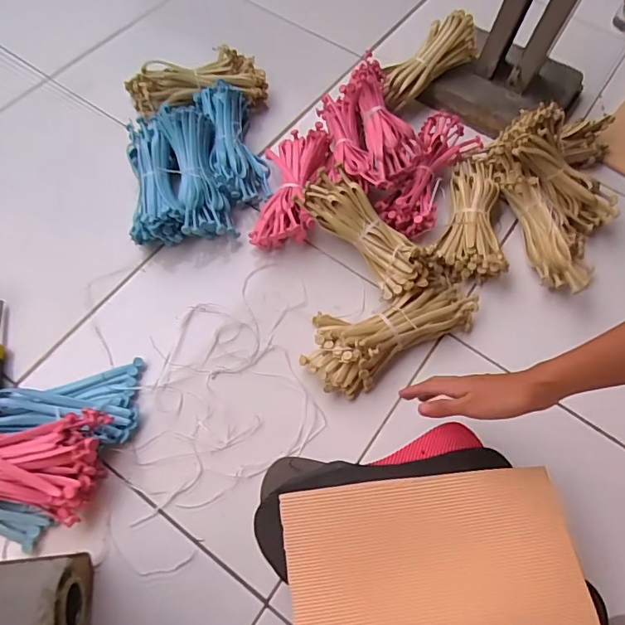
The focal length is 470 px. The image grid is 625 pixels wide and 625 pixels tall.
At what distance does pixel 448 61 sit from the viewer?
0.78m

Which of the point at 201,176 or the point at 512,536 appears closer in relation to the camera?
the point at 512,536

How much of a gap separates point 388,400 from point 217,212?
1.136 ft

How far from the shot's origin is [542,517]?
18.10 inches

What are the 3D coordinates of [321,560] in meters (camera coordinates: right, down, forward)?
(0.008, 0.227, 0.433)

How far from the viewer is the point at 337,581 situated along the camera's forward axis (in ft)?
1.41

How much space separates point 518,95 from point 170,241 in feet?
2.02

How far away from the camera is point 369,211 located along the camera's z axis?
64.9 cm

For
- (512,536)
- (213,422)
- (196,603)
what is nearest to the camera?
(512,536)

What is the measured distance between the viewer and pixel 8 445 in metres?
0.51

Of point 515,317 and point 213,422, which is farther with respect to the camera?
point 515,317

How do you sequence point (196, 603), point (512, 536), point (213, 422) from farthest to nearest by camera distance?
point (213, 422), point (196, 603), point (512, 536)

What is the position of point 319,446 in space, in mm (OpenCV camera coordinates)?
(9, 163, 577)

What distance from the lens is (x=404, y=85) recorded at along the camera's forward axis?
781mm

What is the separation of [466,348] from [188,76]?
0.59 meters

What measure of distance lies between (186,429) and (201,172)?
1.170 ft

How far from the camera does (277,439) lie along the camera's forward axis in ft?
1.90

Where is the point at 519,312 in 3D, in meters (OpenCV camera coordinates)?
(0.287, 0.001, 0.658)

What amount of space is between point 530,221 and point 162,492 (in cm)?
60.4

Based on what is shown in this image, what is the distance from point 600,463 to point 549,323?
187 mm

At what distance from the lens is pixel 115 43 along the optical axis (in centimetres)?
100.1

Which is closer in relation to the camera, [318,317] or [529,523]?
[529,523]

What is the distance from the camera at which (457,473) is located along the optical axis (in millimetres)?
467
